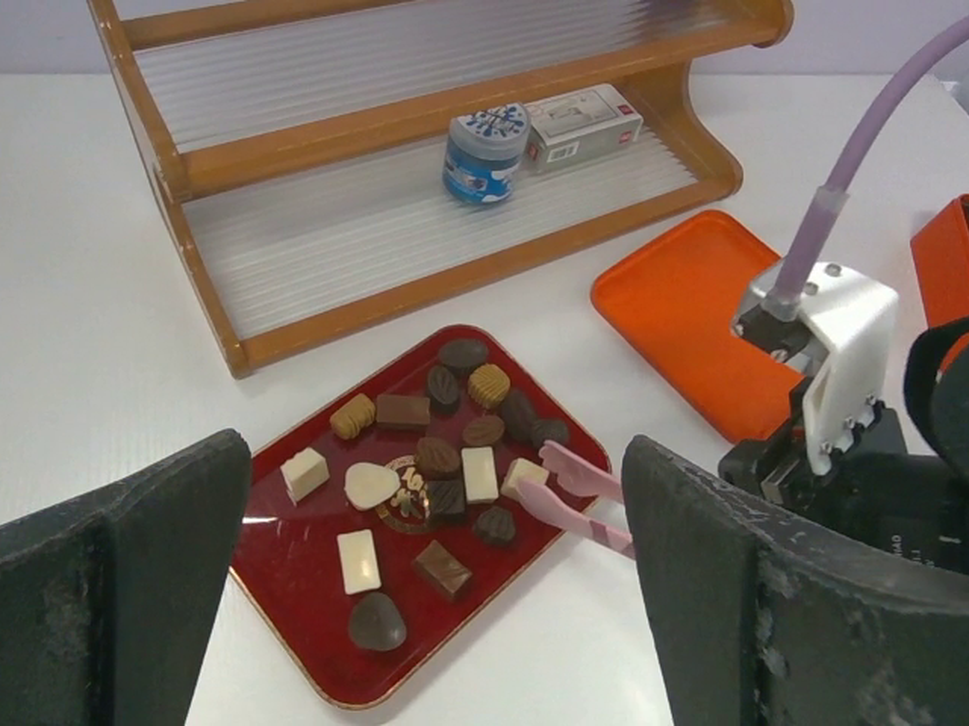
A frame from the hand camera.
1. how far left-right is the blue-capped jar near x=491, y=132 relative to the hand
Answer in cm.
2.7 cm to the right, more or less.
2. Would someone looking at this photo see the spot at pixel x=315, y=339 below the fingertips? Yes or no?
No.
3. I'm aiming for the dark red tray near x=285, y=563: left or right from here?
Should be left.
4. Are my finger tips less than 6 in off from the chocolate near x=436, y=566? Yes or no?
No.
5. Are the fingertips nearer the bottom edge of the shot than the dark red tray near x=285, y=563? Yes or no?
No.
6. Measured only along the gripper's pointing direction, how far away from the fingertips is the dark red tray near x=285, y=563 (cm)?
The dark red tray near x=285, y=563: 7.8 cm.
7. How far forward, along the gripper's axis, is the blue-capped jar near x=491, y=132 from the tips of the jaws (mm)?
385 mm or so.
